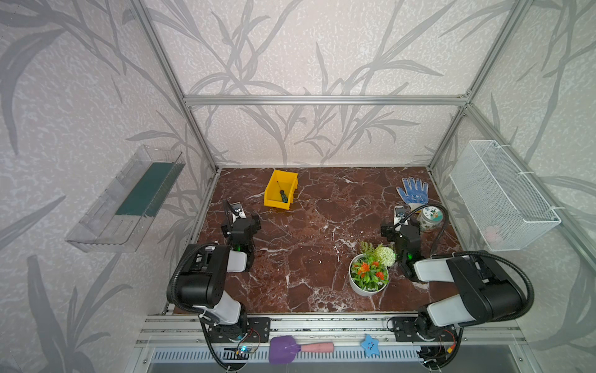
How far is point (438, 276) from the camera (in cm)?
59.1
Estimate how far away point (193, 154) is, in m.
1.082
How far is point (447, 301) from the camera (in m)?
0.569
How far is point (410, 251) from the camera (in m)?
0.714
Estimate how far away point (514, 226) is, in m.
0.631
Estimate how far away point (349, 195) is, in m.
1.120
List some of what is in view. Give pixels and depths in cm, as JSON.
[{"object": "green handled screwdriver", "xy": [284, 198], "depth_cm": 106.9}, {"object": "white pot with flowers", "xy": [368, 271], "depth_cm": 69.0}, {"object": "white wire mesh basket", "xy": [511, 213], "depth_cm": 63.8}, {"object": "yellow plastic bin", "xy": [279, 181], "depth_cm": 116.9}]
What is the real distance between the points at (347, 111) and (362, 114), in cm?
7.3
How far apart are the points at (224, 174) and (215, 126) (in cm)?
25.7
